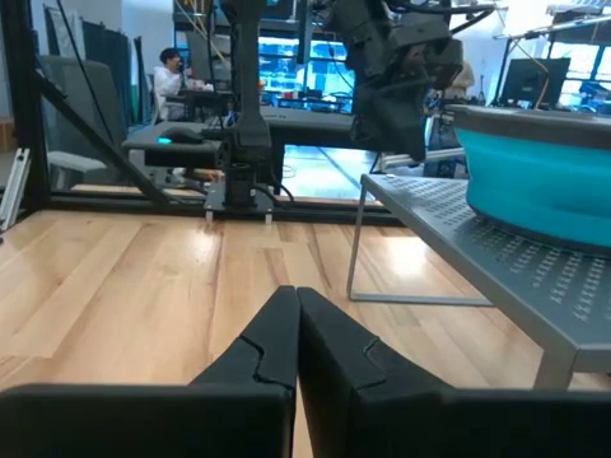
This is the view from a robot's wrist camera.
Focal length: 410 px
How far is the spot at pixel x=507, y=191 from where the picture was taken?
0.303 metres.

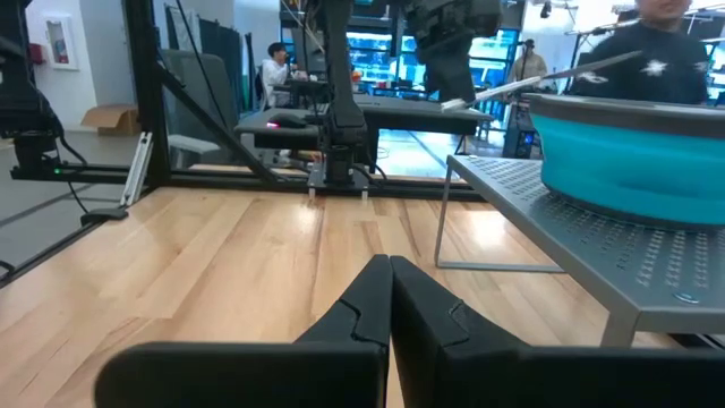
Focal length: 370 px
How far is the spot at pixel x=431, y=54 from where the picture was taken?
0.440 metres.

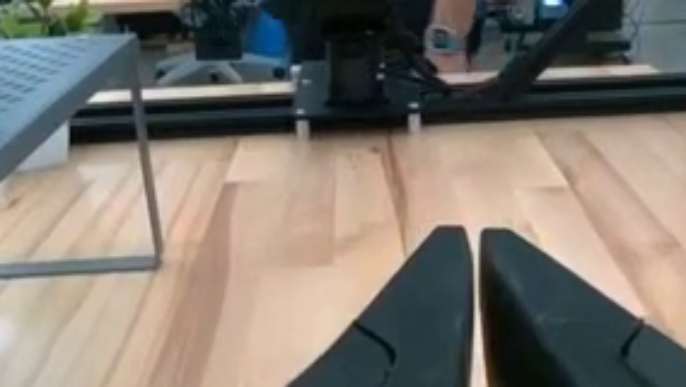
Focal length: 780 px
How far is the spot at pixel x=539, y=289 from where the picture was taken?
0.084 metres.

